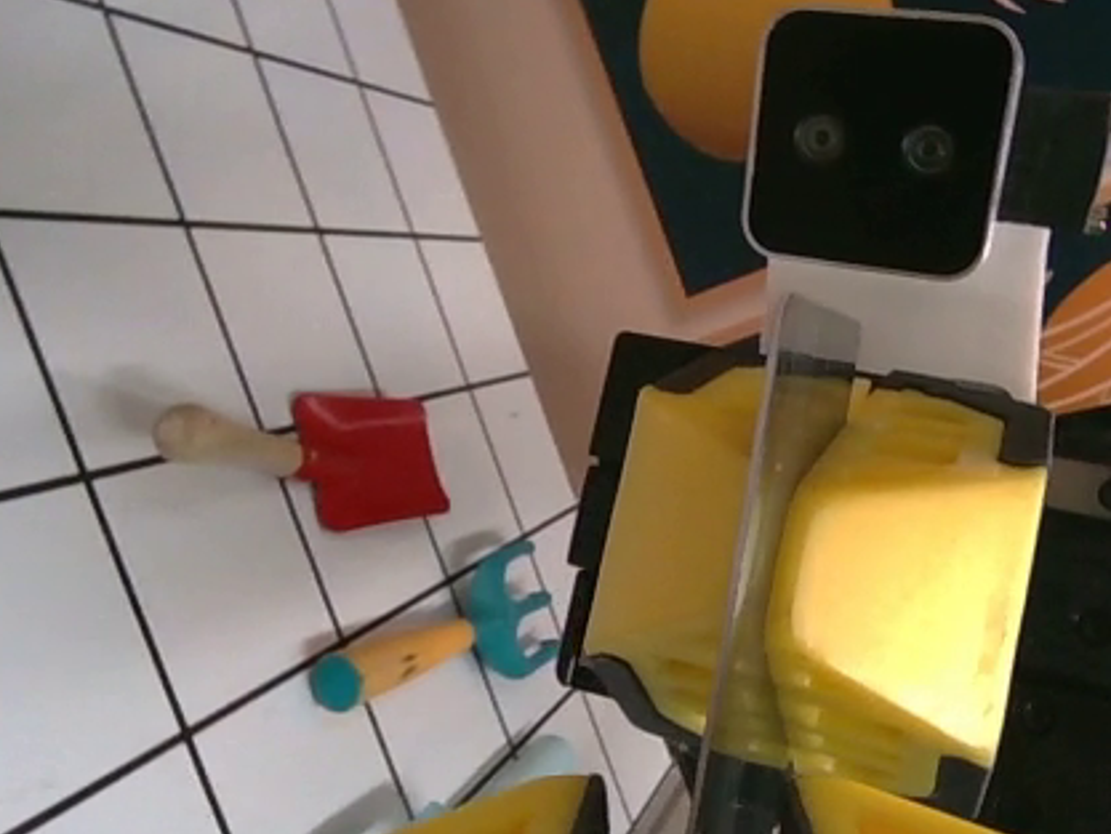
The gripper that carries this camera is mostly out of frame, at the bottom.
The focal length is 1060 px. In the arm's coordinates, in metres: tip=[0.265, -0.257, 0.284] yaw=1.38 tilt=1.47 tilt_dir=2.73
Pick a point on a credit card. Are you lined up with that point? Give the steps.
Credit card: pixel (752, 648)
Going straight down, the gripper lands: left of the image
Error right in the image ≈ 0.001 m
Error up in the image ≈ 0.019 m
Image right, in the arm's axes = (cos(yaw), sin(yaw)) = (cos(1.38), sin(1.38)) = (0.190, 0.982)
Image up, in the arm's axes = (-sin(yaw), cos(yaw)) = (-0.982, 0.190)
Move = error right × image right + error up × image up = 0.001 × (0.190, 0.982) + 0.019 × (-0.982, 0.190) = (-0.018, 0.005) m
Target = tip + move = (0.265, -0.257) + (-0.018, 0.005) = (0.247, -0.252) m
Length of the move = √((-0.018)² + 0.005²) = 0.019 m
Lined up (within 0.02 m)? 0.019 < 0.02, so yes
